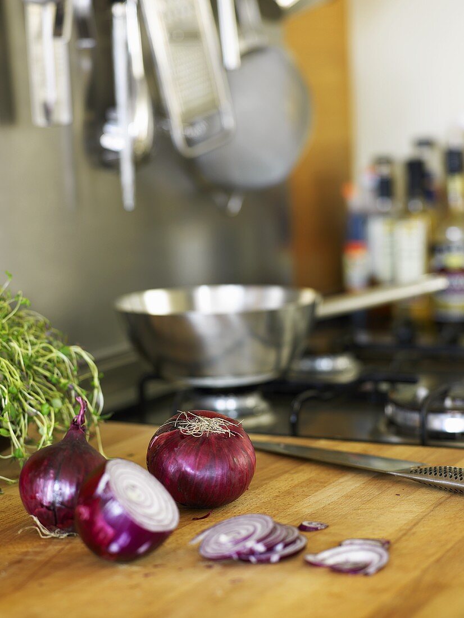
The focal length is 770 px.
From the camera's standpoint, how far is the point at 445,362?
1.28 metres

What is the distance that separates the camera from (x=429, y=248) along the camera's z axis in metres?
1.62

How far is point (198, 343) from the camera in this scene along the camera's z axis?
2.95 ft

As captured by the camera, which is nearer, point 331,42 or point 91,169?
point 91,169

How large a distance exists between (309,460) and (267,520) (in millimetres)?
190

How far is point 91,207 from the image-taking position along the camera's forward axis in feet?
3.51

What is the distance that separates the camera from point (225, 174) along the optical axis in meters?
1.23

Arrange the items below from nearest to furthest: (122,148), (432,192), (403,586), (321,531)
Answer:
(403,586) → (321,531) → (122,148) → (432,192)

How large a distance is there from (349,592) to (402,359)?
0.78 meters

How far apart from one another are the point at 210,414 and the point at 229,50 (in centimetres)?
68

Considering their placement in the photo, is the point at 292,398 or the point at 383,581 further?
the point at 292,398

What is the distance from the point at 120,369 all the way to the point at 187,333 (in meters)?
0.23

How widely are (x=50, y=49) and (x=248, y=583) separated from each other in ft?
2.24

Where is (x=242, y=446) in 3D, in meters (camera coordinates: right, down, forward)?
(0.01, 0.10, 0.58)

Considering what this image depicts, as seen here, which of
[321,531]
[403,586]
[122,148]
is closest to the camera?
[403,586]

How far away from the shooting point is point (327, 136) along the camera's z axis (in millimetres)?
1665

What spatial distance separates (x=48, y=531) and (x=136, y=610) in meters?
0.13

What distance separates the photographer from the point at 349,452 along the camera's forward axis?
0.69 metres

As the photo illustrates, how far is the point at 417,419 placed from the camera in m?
0.83

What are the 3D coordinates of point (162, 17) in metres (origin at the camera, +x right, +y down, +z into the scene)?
(-0.09, -0.39, 1.04)

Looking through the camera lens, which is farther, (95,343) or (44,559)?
(95,343)

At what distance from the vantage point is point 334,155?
1693mm

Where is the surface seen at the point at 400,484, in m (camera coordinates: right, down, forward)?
(0.14, 0.14, 0.62)
